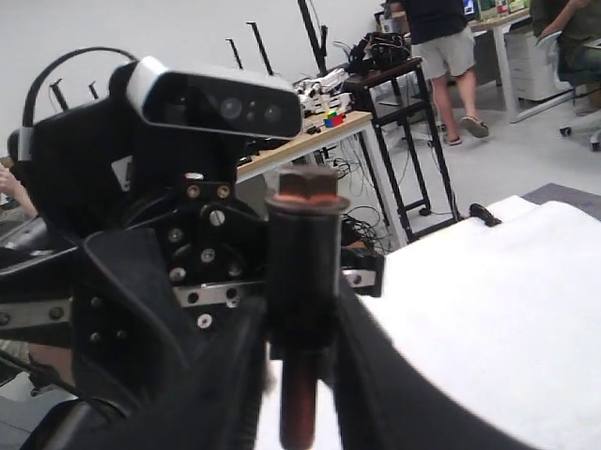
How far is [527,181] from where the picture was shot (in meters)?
2.43

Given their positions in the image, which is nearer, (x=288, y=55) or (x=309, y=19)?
(x=309, y=19)

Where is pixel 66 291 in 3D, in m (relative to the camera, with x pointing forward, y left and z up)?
(0.164, 0.083, -0.031)

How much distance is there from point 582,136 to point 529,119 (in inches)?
24.21

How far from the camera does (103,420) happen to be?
0.37 metres

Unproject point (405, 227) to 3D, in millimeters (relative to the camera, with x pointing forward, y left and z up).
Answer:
(2139, -484, -105)

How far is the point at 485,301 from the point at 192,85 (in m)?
0.50

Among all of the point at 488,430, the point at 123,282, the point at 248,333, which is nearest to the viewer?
the point at 488,430

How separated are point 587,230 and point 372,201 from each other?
2.12 meters

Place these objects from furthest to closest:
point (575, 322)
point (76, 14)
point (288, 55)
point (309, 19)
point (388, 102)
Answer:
1. point (288, 55)
2. point (76, 14)
3. point (388, 102)
4. point (309, 19)
5. point (575, 322)

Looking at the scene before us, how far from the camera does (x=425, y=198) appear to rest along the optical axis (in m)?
2.51

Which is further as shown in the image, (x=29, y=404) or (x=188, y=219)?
(x=29, y=404)

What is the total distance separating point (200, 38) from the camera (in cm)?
382.2

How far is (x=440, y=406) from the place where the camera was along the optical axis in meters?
0.07

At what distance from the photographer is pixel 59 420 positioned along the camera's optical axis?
14.24 inches

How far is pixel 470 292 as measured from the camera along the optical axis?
0.59m

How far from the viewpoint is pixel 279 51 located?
400.9cm

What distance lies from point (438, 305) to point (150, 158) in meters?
0.50

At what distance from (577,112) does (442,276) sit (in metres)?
3.01

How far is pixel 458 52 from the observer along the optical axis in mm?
2953

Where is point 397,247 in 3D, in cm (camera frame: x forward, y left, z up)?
(207.5, -43.6, -19.1)

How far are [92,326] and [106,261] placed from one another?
2.5cm
